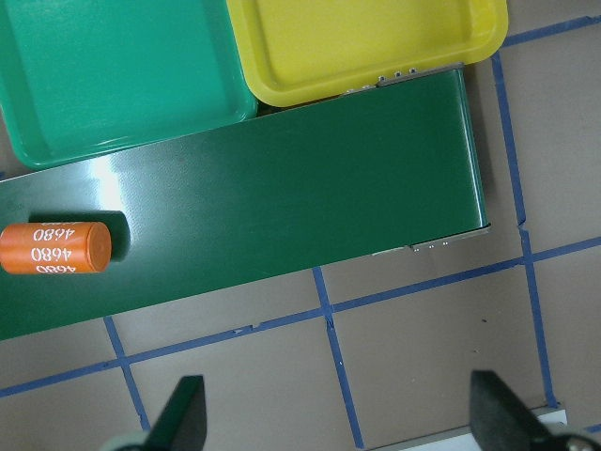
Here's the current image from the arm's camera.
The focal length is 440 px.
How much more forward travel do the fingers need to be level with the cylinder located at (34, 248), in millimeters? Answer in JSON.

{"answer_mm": 235}

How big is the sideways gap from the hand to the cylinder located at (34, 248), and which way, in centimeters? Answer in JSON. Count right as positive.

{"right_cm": -25.5}

